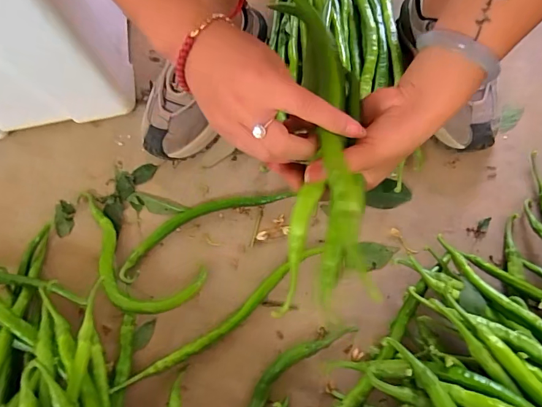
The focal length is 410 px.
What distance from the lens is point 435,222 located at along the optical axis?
0.477 meters

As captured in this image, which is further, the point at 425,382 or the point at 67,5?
the point at 67,5

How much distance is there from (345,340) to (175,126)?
308mm

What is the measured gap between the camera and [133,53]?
0.595 m

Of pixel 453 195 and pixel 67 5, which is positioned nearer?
pixel 67 5

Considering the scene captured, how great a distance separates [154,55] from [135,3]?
0.321 m

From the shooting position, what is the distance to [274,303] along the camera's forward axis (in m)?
0.471

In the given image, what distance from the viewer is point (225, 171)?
52.5cm

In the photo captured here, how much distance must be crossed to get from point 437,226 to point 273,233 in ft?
0.639

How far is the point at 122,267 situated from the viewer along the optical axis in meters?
0.485

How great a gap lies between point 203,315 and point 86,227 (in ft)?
0.627

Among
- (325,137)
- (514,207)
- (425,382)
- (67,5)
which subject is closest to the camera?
(325,137)

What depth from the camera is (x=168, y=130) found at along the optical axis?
1.603 ft

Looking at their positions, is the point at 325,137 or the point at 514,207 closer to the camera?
the point at 325,137

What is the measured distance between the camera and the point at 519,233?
0.461 m

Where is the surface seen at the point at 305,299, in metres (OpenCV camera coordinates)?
(0.039, 0.105, 0.463)

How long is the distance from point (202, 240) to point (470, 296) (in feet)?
0.976

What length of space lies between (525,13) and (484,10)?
0.095ft

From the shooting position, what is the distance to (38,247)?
50.6cm

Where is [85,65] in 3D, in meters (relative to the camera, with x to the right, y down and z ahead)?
(-0.207, -0.155, 0.468)

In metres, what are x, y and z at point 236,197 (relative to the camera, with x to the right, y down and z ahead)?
(-0.042, -0.008, 0.512)

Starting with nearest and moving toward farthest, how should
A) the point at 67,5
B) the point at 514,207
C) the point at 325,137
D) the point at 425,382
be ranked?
the point at 325,137, the point at 425,382, the point at 67,5, the point at 514,207

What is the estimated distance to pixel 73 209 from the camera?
1.739 feet
